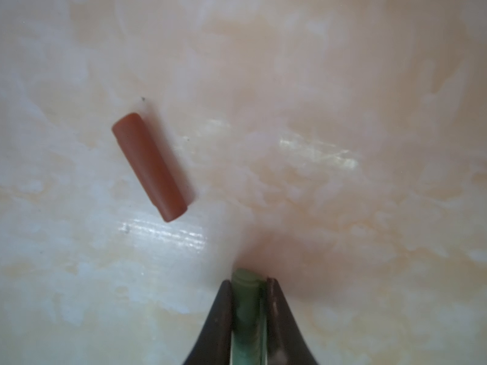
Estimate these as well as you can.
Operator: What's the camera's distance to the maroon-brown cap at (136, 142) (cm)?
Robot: 8.3
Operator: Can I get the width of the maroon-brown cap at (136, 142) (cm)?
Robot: 1.3
